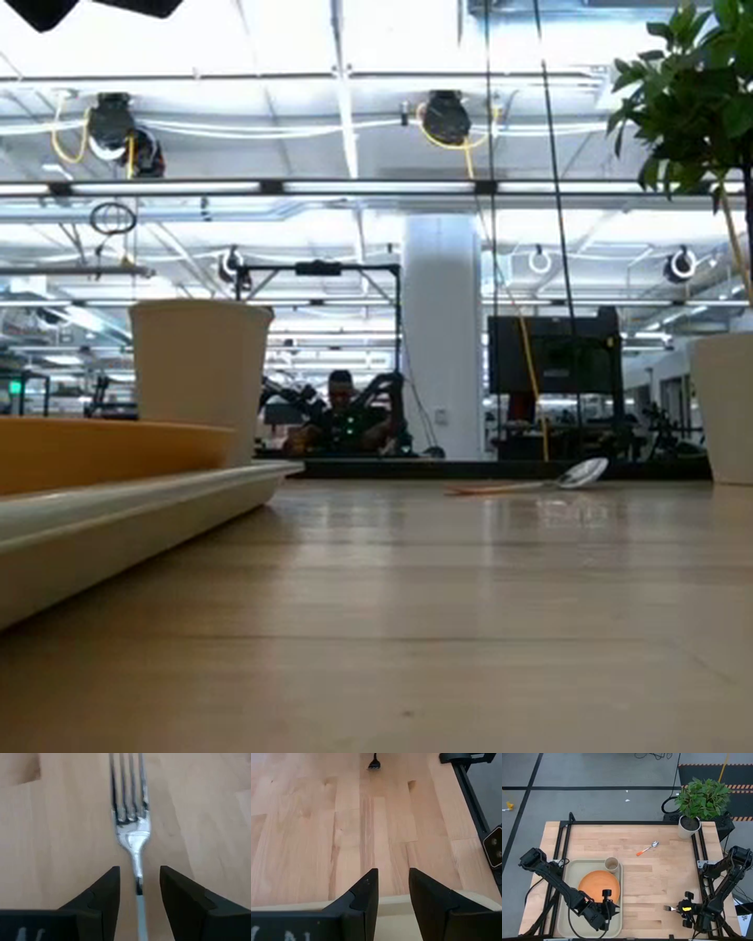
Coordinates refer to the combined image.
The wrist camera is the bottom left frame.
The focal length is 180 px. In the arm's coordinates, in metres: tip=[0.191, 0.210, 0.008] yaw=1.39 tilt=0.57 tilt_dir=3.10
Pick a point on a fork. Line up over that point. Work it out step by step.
Fork: at (131, 807)
Spot straight below the gripper: (140, 872)
Error right in the image ≈ -0.007 m
Error up in the image ≈ 0.048 m
Image right, in the arm's axes = (cos(yaw), sin(yaw)) = (cos(1.39), sin(1.39)) = (0.180, 0.984)
Image up, in the arm's axes = (-sin(yaw), cos(yaw)) = (-0.984, 0.180)
Move = error right · image right + error up · image up = -0.007 · (0.180, 0.984) + 0.048 · (-0.984, 0.180) = (-0.048, 0.002) m
Goal = tip + move = (0.191, 0.210) + (-0.048, 0.002) = (0.143, 0.212) m
Length of the move = √((-0.048)² + 0.002²) = 0.048 m
Lined up already (within 0.02 m)? 0.048 ≥ 0.02, so no
